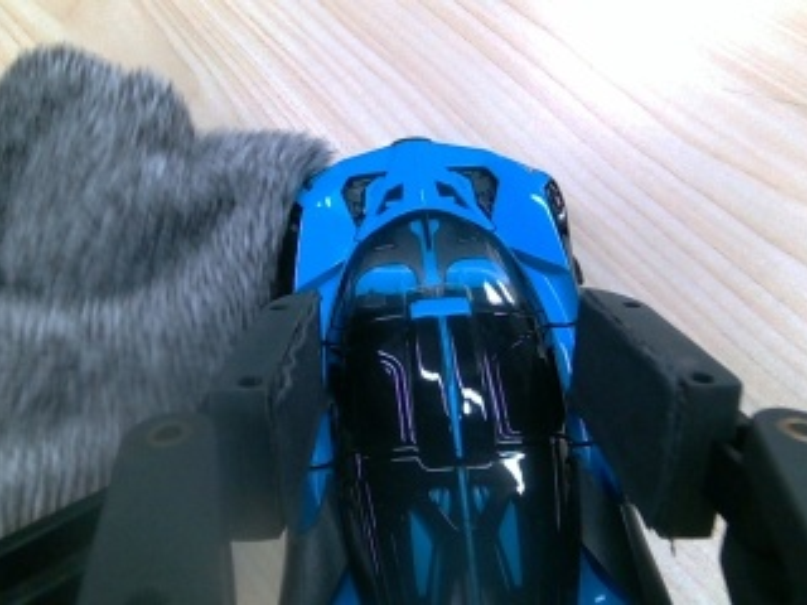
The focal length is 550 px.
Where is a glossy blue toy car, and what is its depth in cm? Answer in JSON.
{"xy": [432, 248], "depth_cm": 10.7}
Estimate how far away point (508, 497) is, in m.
0.08
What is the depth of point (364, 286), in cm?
10.2
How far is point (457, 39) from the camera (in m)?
0.19
